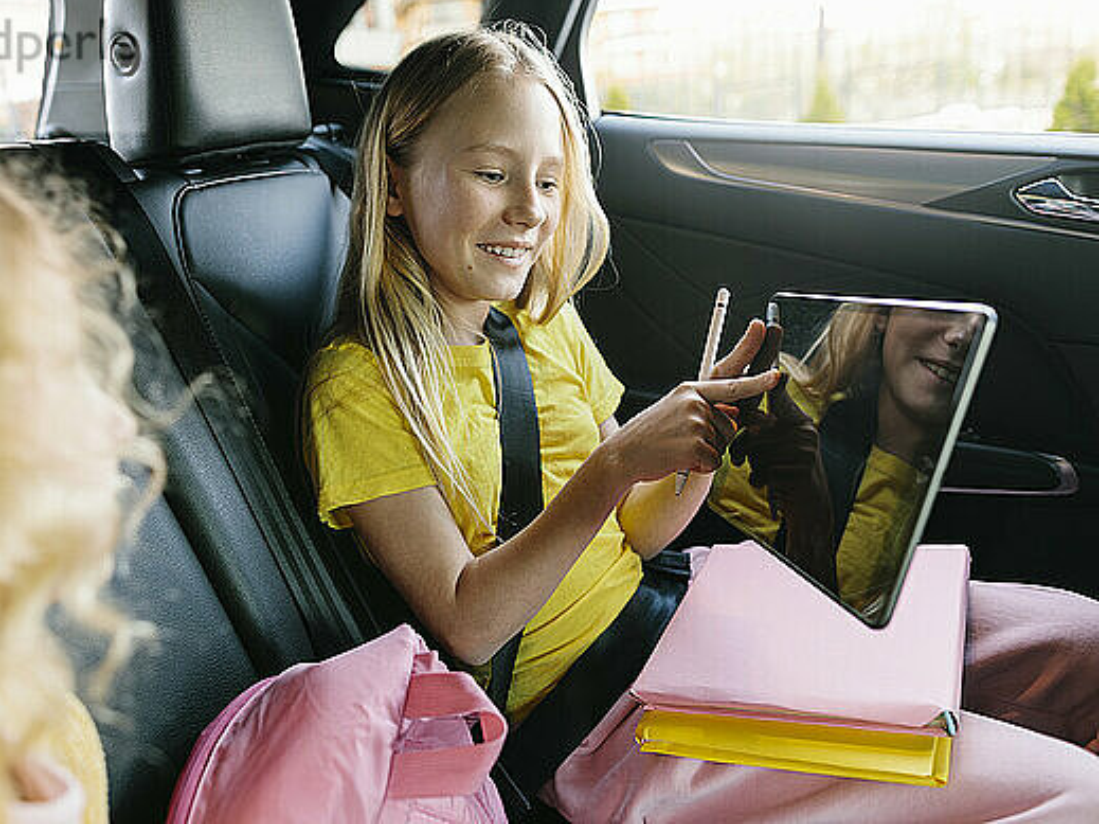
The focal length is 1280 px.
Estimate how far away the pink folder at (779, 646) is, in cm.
111.7
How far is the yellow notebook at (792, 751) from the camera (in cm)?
101.9
